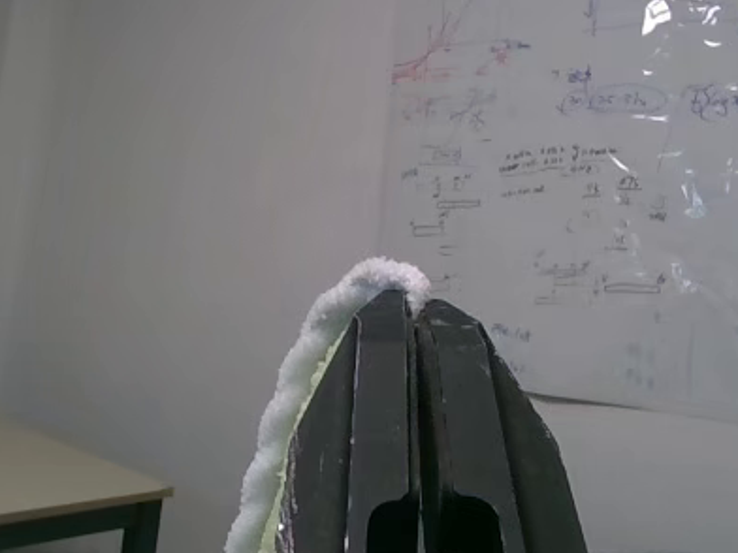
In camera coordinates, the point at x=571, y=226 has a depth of 44.8 in.
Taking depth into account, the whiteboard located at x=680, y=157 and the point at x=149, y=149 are 48.2 in apart.
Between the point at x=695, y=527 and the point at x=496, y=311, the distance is 16.0 in.
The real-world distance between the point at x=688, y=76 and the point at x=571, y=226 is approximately 10.5 in.
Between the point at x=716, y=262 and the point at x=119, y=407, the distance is 53.3 in.
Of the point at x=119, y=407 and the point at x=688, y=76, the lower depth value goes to the point at x=688, y=76.
